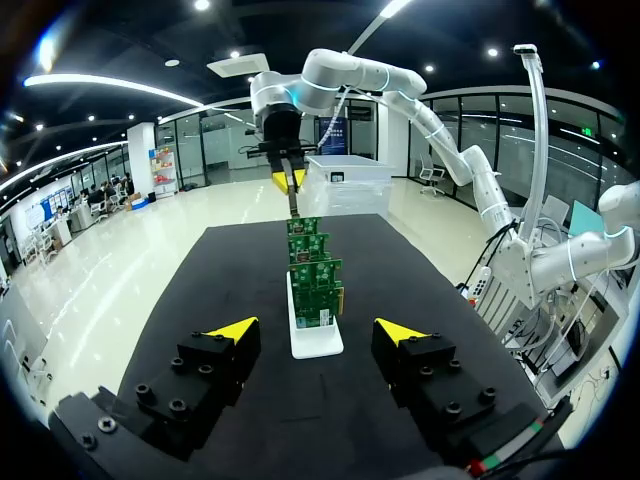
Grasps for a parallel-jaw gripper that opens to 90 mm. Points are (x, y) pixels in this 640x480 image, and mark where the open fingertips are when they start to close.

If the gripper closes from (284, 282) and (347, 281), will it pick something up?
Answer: Yes

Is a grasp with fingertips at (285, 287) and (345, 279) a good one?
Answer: Yes

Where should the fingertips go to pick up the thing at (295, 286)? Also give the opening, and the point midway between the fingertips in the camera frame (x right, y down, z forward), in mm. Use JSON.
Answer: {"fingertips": [[281, 284], [350, 280]], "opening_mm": 88, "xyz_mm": [-7, 50, 267]}

